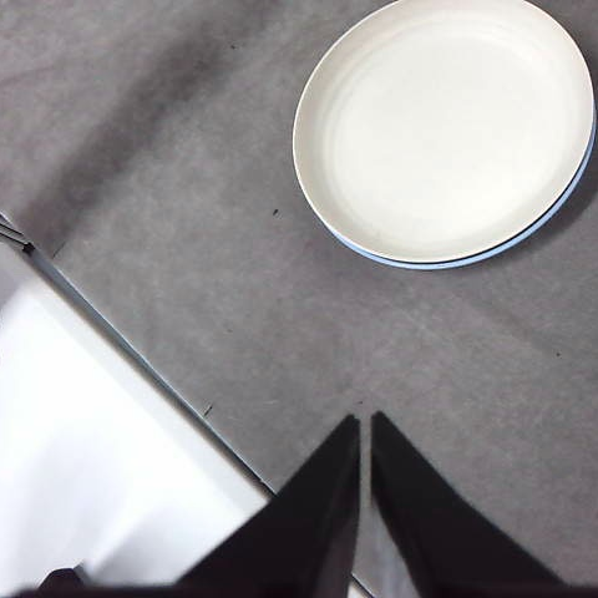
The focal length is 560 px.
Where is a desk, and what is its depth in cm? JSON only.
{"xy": [540, 400], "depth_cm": 33.3}
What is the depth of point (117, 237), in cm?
47.9
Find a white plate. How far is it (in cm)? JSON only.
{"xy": [441, 126], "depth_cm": 40.6}
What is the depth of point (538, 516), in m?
0.314
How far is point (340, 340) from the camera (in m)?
0.386
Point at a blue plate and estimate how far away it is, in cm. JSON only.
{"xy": [477, 257], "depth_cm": 35.1}
